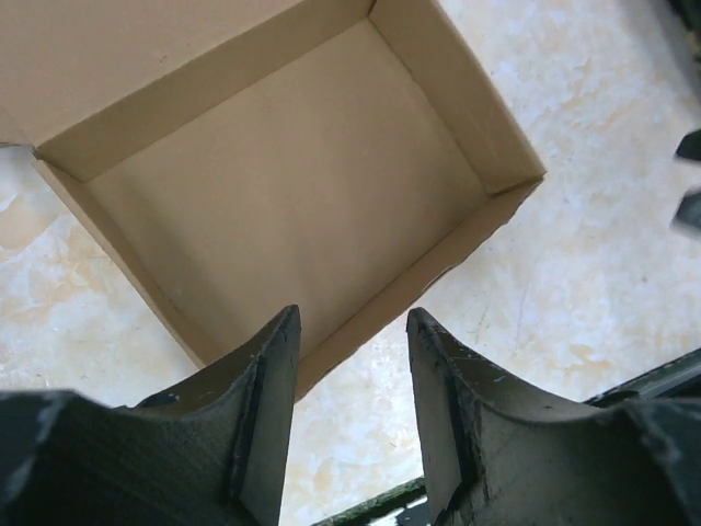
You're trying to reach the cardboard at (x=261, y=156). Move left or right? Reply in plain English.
Confirmed: left.
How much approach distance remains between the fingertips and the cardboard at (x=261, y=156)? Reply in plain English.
Approx. 6.8 inches.
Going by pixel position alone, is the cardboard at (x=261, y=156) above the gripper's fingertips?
Yes.
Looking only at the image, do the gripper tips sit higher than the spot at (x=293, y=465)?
Yes.
